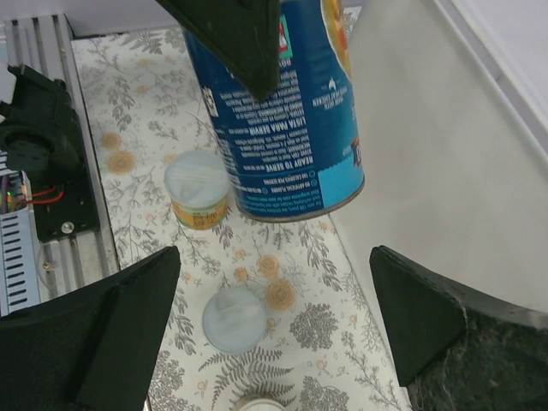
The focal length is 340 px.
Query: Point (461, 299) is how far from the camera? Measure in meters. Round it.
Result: 0.08 meters
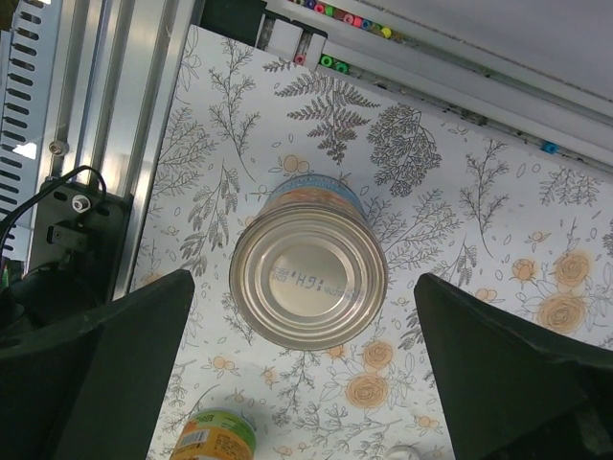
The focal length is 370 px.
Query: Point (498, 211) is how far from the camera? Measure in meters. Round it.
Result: 0.29 meters
